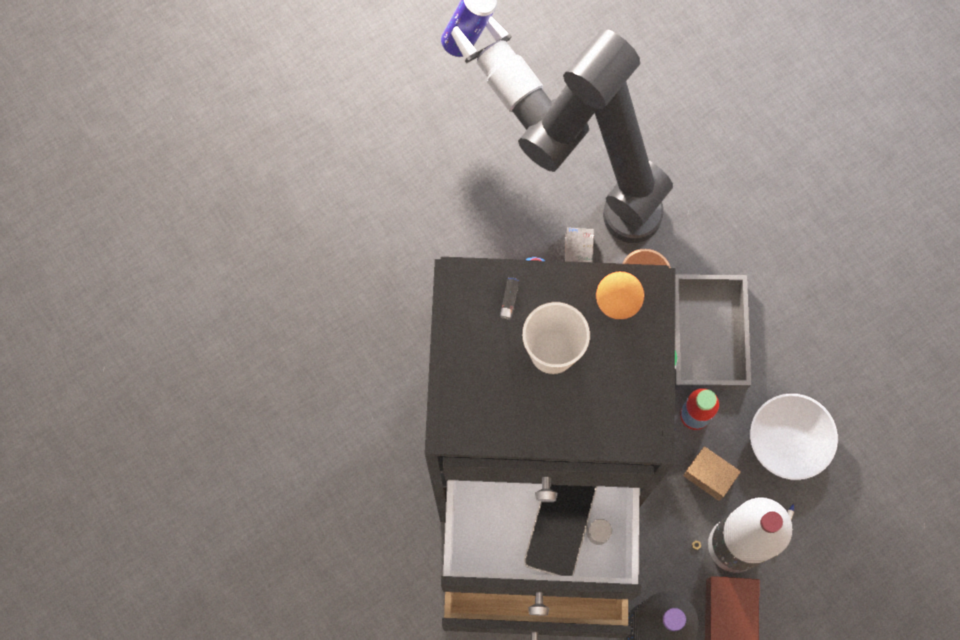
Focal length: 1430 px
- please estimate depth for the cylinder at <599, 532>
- 1.89 meters
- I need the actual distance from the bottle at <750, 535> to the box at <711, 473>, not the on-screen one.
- 0.25 meters
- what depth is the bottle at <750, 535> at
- 2.07 meters
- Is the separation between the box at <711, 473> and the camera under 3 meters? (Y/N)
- Y
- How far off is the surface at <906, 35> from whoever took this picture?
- 2.56 meters
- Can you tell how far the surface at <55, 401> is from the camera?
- 2.39 meters
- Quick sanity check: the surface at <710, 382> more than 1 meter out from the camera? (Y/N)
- Y
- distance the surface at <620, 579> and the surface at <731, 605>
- 0.48 meters
